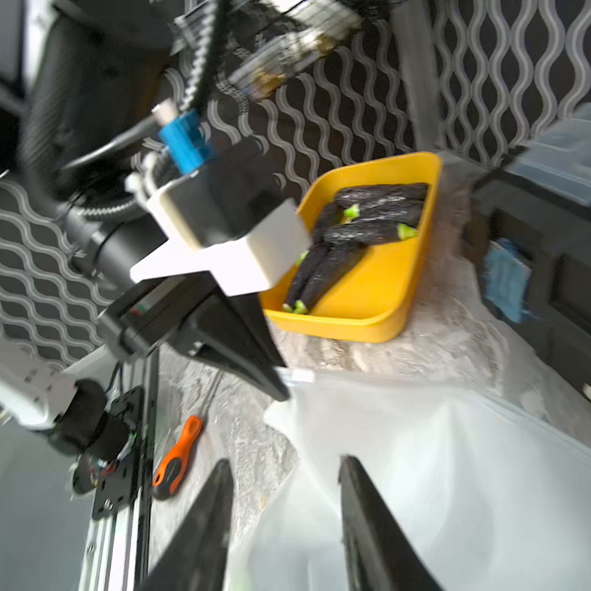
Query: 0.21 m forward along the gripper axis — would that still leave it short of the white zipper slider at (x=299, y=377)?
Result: nope
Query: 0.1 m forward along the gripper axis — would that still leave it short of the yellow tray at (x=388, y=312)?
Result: yep
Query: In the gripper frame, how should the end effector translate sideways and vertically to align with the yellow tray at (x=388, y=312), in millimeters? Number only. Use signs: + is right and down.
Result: [+120, +120]
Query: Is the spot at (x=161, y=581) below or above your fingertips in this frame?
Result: below
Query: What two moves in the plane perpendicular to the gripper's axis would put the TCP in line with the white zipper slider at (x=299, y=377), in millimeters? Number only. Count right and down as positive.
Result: [+5, +50]
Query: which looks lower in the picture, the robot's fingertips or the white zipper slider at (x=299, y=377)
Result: the robot's fingertips
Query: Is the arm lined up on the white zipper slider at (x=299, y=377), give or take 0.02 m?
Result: nope
